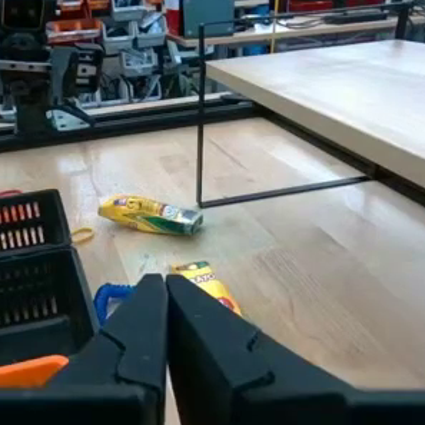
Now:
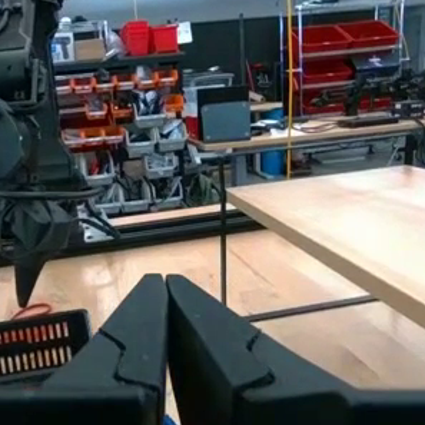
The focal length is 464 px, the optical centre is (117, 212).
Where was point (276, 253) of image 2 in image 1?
[253, 141]
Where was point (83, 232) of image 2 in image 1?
[57, 121]
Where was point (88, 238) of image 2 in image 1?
[61, 126]
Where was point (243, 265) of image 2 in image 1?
[221, 152]
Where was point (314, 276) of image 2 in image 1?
[290, 162]
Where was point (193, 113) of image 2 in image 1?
[175, 6]
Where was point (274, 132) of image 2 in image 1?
[257, 28]
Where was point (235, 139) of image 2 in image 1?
[217, 34]
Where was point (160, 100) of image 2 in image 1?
out of view
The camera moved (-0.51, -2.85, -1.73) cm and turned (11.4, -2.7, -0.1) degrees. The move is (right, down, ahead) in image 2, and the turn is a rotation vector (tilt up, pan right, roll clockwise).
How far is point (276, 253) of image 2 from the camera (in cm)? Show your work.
Match in image 1: (253, 141)
Lens distortion: small
Corrected for the turn = (253, 141) rotated by (-11.4, 2.7, 0.1) degrees = (276, 234)
Shift in y = 234 − 253 = -19 px
Pixels from centre = 234 − 212 = 22 px
Depth = (focal length × move down − pixels from centre × move ahead) / shift = (464 × (-2.85) − 22 × (-1.73)) / (-19) = (-1322.4 − (-38.06)) / (-19) = -1284.34 / (-19) = 67.6 cm
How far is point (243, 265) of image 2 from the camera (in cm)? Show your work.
Match in image 1: (221, 152)
Lens distortion: small
Corrected for the turn = (221, 152) rotated by (-11.4, 2.7, 0.1) degrees = (244, 245)
Shift in y = 245 − 265 = -20 px
Pixels from centre = 245 − 212 = 33 px
Depth = (focal length × move down − pixels from centre × move ahead) / shift = (464 × (-2.85) − 33 × (-1.73)) / (-20) = (-1322.4 − (-57.09)) / (-20) = -1265.31 / (-20) = 63.3 cm
